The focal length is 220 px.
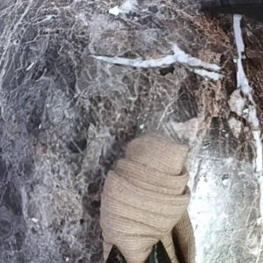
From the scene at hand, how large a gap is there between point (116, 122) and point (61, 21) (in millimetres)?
68

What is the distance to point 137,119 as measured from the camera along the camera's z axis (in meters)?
0.11

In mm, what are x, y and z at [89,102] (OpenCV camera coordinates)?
(-22, -15, 113)

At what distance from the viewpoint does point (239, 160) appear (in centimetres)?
11.5

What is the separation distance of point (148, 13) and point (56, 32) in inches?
2.13

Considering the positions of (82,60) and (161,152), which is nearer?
(161,152)

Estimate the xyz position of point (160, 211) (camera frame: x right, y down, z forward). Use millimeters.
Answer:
(11, 30, 79)

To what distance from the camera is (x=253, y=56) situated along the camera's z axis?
0.393 feet

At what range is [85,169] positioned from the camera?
0.11m

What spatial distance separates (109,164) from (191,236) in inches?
2.19

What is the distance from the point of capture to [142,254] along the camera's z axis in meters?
0.08

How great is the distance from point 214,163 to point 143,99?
0.169 ft

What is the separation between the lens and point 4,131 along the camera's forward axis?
4.31 inches

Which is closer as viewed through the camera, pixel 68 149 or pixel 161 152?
pixel 161 152

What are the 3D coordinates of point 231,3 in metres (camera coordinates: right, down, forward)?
(0.050, -0.065, 0.092)

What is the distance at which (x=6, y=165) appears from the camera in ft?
0.36

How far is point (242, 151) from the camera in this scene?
0.12 metres

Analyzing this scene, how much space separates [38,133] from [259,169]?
0.13 metres

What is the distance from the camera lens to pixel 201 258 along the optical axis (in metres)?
0.11

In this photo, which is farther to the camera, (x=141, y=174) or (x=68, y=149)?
(x=68, y=149)

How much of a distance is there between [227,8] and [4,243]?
7.05 inches
